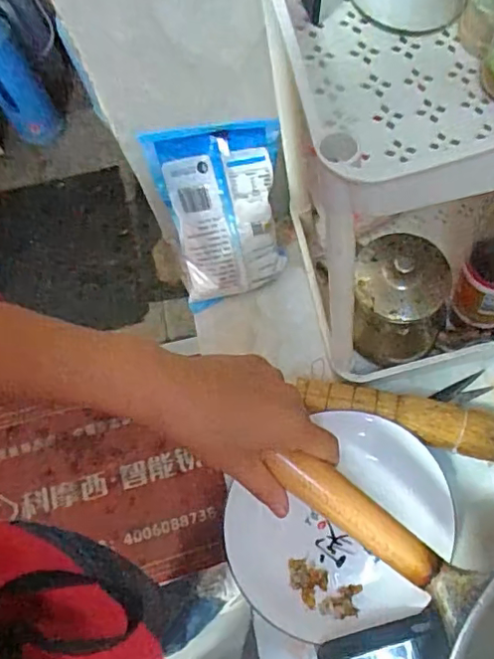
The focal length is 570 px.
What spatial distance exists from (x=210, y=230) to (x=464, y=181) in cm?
31.4

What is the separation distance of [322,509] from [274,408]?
7.4 centimetres

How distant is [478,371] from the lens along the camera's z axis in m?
0.53

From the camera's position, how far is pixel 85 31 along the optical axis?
46.3 centimetres

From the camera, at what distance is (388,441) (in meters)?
0.47

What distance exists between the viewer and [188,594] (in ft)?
3.50

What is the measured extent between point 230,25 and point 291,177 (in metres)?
0.15

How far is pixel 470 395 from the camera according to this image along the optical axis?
1.708 feet

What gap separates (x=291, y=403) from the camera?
13.21 inches

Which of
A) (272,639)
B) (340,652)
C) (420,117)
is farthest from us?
(272,639)

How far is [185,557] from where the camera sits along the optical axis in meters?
1.21

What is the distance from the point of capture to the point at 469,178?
0.29 metres

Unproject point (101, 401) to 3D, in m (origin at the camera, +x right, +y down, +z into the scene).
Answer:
(-0.075, 0.041, 0.320)

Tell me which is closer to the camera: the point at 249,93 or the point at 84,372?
the point at 84,372

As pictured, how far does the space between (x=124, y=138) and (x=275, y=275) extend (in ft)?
0.60

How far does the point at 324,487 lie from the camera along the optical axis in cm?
34.3

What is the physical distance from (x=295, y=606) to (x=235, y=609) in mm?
762

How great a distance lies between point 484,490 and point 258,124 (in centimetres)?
38.6

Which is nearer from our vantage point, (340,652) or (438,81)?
(438,81)

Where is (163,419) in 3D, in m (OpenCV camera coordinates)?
(-0.044, 0.052, 0.322)

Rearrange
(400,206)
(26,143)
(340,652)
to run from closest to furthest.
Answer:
1. (400,206)
2. (340,652)
3. (26,143)

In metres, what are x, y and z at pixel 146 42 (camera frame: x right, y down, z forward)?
(-0.068, -0.207, 0.476)

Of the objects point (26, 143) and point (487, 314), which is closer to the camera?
point (487, 314)
